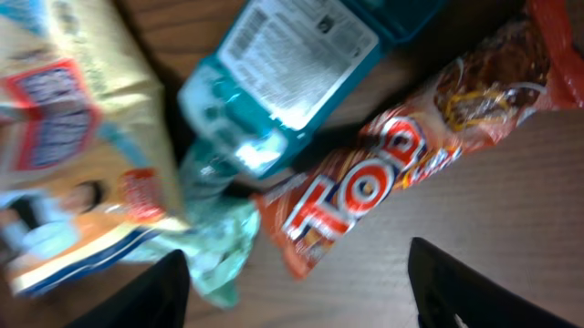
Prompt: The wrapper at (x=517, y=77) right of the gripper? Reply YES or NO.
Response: YES

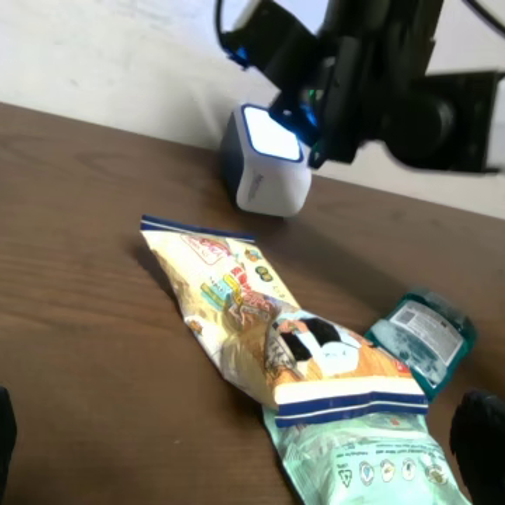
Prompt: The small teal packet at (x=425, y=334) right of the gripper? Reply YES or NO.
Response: YES

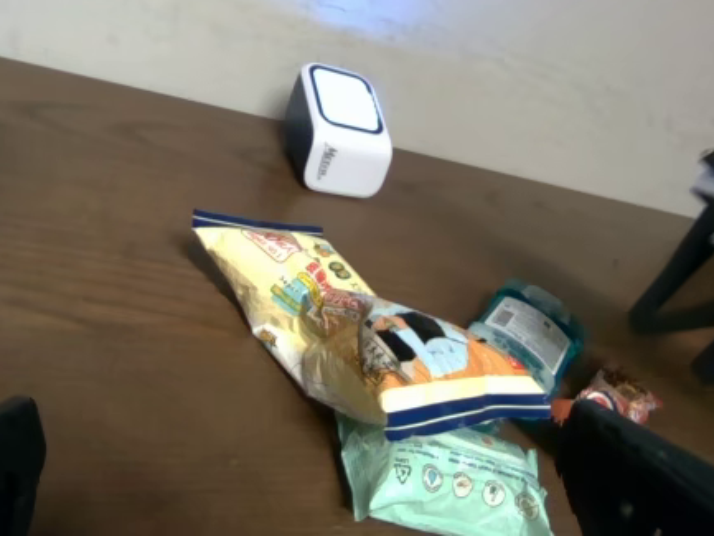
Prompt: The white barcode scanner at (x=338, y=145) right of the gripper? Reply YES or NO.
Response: YES

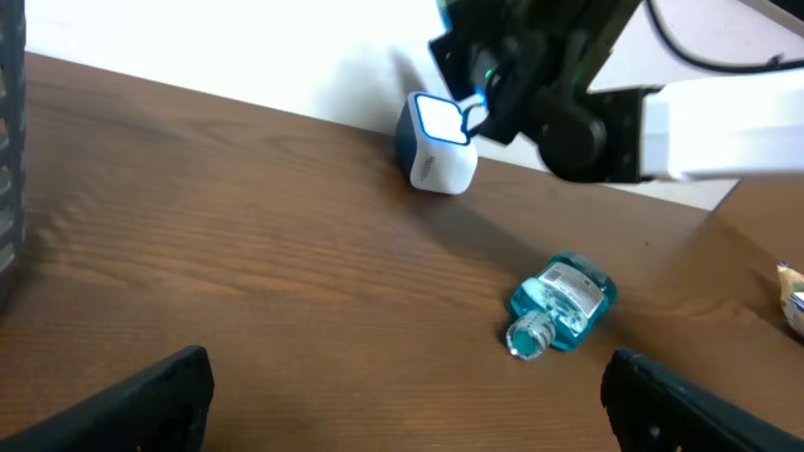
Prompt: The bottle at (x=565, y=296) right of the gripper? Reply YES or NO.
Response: YES

